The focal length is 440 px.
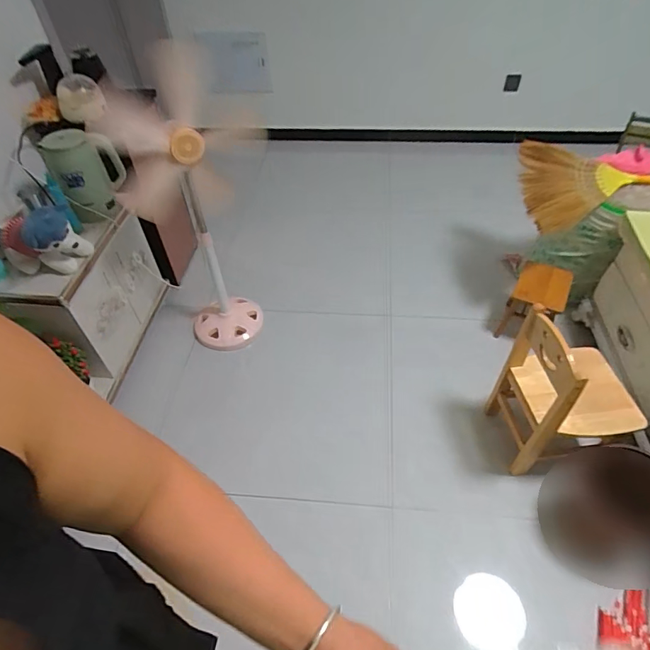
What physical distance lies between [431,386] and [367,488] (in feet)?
1.471

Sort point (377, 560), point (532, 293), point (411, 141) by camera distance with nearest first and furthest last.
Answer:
point (377, 560), point (532, 293), point (411, 141)

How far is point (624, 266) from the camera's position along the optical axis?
1.551 m

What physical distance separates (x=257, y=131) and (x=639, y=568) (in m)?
2.695

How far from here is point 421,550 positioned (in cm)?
136.2

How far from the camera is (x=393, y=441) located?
65.62 inches

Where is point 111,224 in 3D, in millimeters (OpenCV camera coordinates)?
(-702, -332, 1454)

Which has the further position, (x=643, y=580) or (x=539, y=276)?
(x=539, y=276)

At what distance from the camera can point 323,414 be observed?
1801 millimetres

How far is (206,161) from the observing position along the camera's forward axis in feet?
4.255

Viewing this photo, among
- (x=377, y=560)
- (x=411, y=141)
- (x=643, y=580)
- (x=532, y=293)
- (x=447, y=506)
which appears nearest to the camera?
(x=643, y=580)

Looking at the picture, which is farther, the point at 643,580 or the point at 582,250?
the point at 582,250

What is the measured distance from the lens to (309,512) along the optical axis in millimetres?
1366

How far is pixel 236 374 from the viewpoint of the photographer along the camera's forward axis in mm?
1916

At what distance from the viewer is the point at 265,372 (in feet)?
6.215

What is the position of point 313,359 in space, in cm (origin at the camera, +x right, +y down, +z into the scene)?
(-4.9, 14.4, 185.1)

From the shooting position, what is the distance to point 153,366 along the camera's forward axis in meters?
1.903

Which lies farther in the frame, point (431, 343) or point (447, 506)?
point (431, 343)

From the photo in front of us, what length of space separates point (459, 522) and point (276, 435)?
2.584 ft

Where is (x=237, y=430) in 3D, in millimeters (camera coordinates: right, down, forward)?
(-372, 451, 1883)

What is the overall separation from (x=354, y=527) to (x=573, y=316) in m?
1.231

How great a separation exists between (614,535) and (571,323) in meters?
0.950

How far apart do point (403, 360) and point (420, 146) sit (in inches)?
55.96
